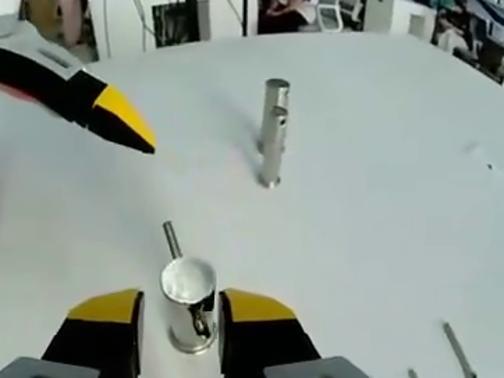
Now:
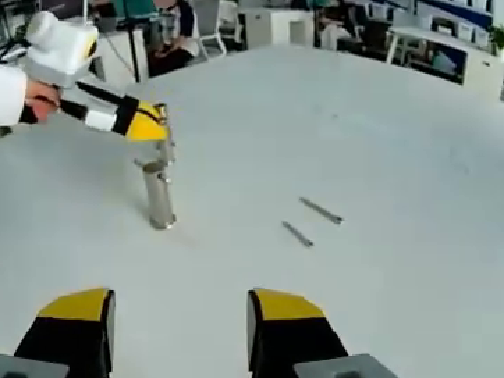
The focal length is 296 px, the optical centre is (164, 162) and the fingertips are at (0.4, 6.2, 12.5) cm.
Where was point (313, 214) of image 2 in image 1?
[452, 356]
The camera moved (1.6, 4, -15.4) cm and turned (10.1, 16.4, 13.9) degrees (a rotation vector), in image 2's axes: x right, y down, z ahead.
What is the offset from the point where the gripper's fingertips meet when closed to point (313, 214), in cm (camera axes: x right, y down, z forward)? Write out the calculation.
Same point in image 1: (452, 356)
Lens distortion: too large to triangulate
Estimated depth ≈ 26.3 cm
Right of the camera ≈ 14.7 cm
Down from the camera ≈ 5.2 cm
Offset = (right, down, depth) - fingertips = (14.7, 5.2, 26.3) - (0.4, 6.2, 12.5) = (14.3, -1.0, 13.8) cm
Between the fingers? no
